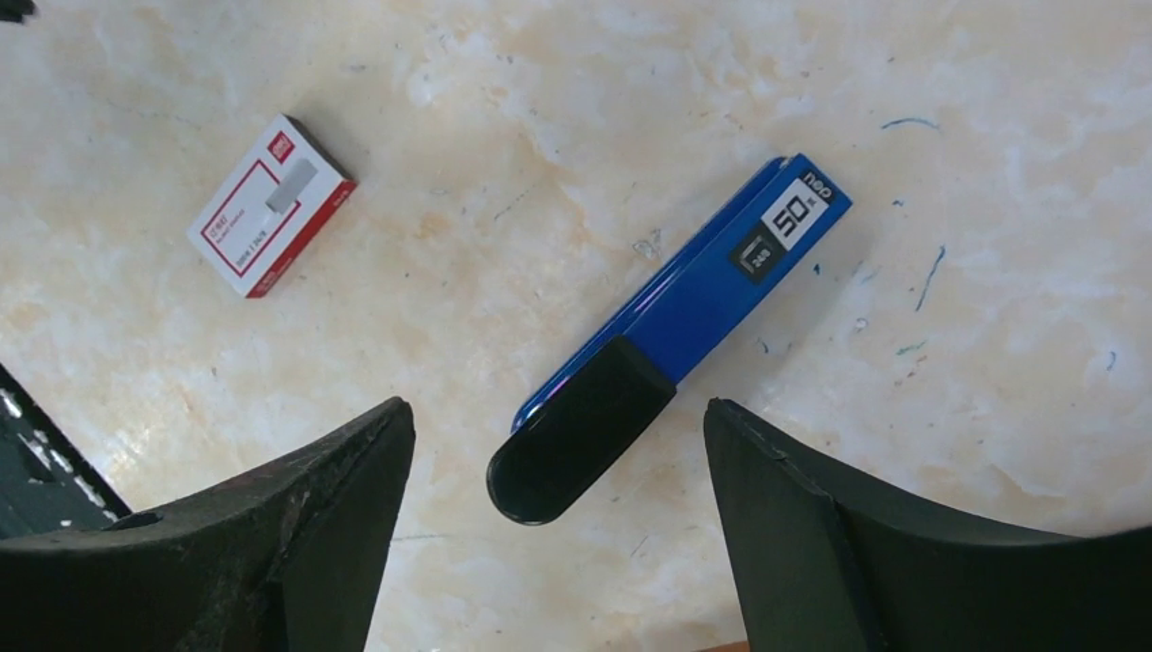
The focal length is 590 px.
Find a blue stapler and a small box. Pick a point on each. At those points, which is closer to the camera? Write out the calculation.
Blue stapler: pixel (586, 414), depth ≈ 17.3 cm
Small box: pixel (285, 189), depth ≈ 23.6 cm
Comparison: 17.3 < 23.6
Answer: blue stapler
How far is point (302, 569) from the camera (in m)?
0.087
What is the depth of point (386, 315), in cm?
24.7
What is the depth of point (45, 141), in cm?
26.7
